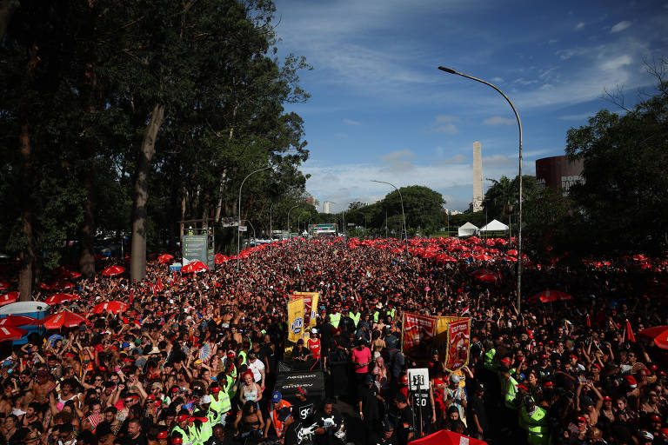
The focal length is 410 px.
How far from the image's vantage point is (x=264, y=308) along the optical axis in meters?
15.1

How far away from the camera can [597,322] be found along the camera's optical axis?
13078mm

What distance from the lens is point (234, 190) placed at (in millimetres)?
34469

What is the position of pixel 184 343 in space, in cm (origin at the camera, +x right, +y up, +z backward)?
(-343, -279, -954)

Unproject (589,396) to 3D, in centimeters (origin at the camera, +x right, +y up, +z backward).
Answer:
(411, -280, -667)

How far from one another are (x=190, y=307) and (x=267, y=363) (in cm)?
603

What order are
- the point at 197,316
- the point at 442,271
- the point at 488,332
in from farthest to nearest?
the point at 442,271
the point at 197,316
the point at 488,332

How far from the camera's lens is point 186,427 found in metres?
5.64

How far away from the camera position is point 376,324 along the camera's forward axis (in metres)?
11.1

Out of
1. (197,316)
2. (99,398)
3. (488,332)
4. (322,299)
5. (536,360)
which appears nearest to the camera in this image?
(99,398)

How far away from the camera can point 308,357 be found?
8.91 meters

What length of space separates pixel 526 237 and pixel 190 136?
81.8ft

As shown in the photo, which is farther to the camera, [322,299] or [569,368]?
[322,299]

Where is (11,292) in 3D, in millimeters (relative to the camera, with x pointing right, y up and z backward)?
(-13528, -2939, -17406)

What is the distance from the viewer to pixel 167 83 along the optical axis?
75.3ft

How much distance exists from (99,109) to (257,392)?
65.2ft

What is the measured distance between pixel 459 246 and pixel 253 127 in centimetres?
2171

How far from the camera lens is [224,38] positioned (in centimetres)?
2788

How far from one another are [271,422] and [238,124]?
102 feet

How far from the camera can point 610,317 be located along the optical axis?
39.6 feet

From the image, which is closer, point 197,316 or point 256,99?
point 197,316

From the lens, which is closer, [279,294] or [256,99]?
[279,294]

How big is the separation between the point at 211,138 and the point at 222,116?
2.60 m
